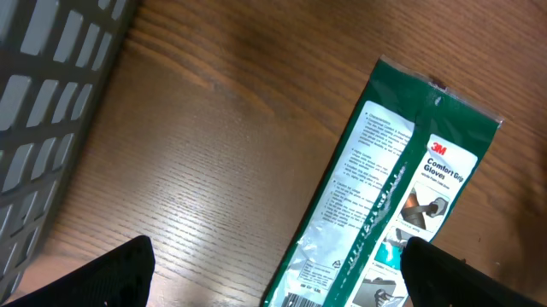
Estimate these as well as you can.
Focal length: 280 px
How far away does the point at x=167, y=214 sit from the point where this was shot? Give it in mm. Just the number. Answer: 254
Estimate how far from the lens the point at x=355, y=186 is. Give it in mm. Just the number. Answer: 257
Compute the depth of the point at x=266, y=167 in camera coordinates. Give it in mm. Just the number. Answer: 258
